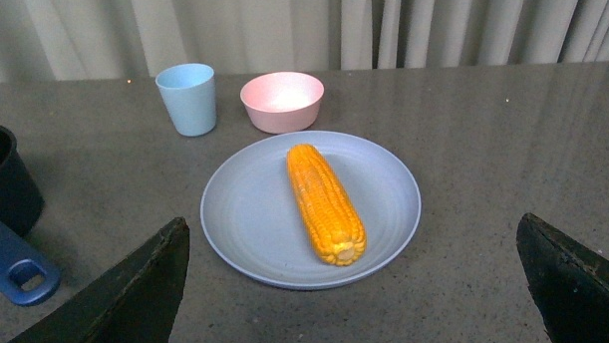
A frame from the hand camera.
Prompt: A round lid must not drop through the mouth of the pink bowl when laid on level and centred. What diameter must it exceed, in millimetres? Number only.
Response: 111

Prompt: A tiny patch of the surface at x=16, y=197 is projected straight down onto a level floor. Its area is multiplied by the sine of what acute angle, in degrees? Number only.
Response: 5

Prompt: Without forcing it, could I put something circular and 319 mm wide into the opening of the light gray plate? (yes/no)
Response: no

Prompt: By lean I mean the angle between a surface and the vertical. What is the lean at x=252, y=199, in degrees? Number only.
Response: 85

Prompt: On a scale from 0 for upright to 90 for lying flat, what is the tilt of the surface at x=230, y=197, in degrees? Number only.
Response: 61

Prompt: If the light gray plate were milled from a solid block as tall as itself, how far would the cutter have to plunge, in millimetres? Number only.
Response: 23

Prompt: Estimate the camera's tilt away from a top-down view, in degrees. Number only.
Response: 51

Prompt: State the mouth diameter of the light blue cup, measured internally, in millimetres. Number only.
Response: 71

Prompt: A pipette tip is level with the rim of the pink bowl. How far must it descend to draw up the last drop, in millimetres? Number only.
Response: 40

